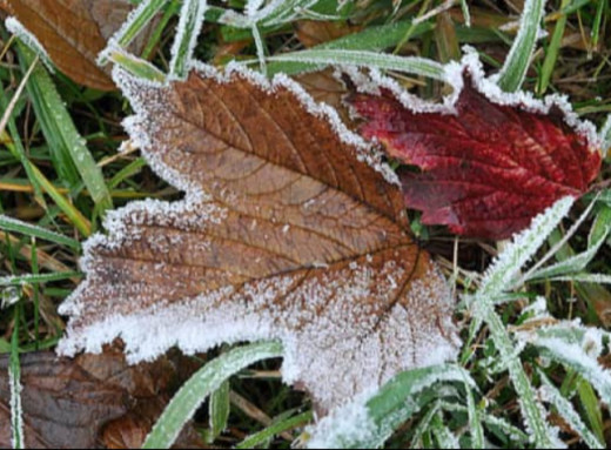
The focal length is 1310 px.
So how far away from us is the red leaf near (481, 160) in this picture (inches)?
Depth: 9.8 in.
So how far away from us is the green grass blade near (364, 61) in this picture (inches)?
Depth: 9.9 in.
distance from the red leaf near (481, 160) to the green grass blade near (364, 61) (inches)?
Roughly 1.2 in.
